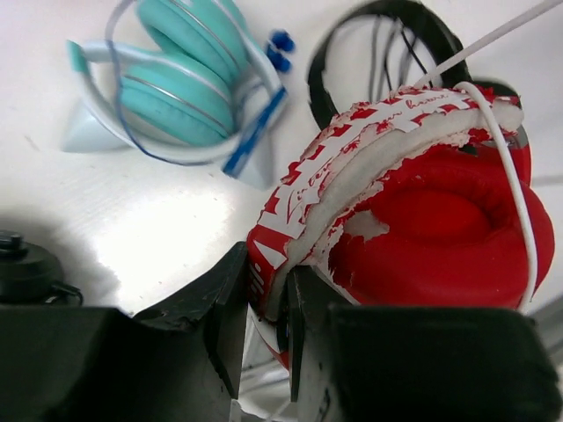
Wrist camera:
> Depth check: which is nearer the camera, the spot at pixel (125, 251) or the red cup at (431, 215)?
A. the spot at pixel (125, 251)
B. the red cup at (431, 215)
B. the red cup at (431, 215)
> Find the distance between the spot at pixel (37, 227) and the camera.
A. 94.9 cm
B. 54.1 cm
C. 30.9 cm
C. 30.9 cm
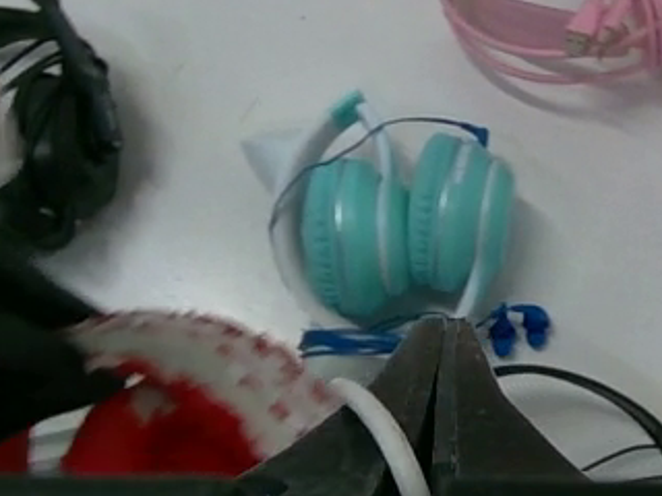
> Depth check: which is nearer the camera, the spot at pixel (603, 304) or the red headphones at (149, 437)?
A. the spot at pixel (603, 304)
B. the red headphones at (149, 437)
B. the red headphones at (149, 437)
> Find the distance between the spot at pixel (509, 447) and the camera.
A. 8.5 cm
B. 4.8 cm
A. 8.5 cm
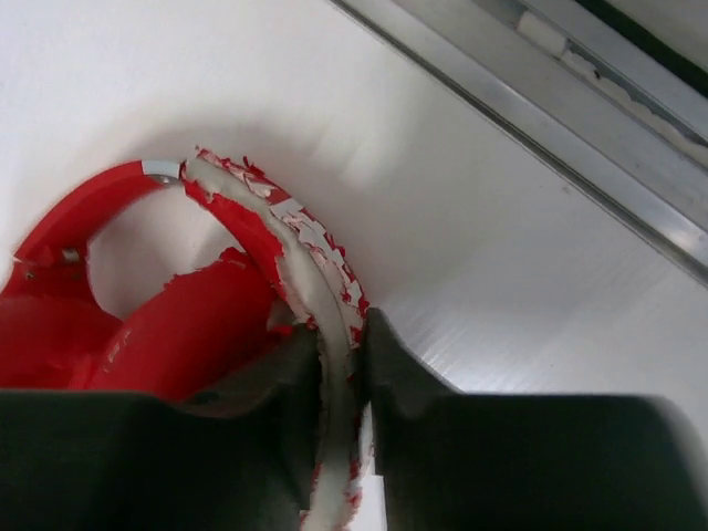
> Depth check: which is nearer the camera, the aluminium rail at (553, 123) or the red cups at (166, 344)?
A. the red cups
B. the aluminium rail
A. the red cups
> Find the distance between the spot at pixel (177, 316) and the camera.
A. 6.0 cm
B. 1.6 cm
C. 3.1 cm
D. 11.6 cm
D. 11.6 cm
